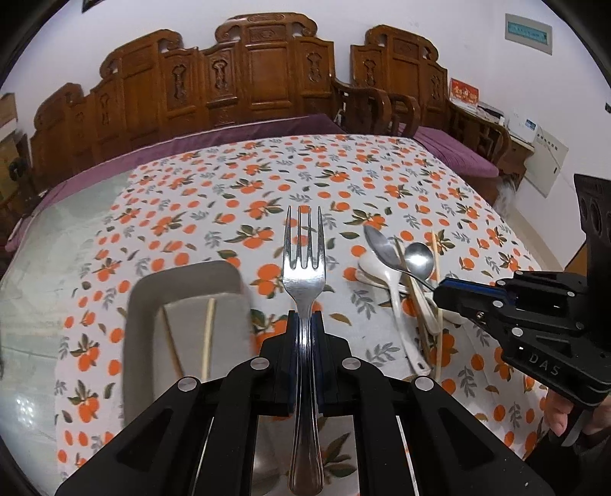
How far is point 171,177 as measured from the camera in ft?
1.447

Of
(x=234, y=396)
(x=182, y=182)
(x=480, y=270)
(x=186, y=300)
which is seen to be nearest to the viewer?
(x=234, y=396)

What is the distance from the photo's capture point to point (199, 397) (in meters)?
0.063

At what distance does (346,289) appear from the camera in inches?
10.42

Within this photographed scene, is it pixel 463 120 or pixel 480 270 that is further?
pixel 463 120

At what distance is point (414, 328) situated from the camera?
9.09 inches

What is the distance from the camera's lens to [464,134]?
103.4 centimetres

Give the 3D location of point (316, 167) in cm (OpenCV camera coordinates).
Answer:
(2.2, -18.9, 45.5)

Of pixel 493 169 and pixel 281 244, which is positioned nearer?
pixel 281 244

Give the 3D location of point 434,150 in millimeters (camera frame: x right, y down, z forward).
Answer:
(548, -462, 809)

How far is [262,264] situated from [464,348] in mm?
264

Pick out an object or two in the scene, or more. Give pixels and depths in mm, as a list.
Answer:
- orange-print tablecloth [382, 171]: 459 mm
- fork [304, 280]: 147 mm
- grey tray [145, 305]: 208 mm

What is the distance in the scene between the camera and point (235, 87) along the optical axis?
91.2 centimetres

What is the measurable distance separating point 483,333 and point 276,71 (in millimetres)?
1307

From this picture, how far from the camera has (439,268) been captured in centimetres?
28.7

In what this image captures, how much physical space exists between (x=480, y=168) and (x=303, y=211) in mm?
1010

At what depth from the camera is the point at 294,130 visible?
3.020 ft

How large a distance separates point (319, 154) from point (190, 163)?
0.311 m
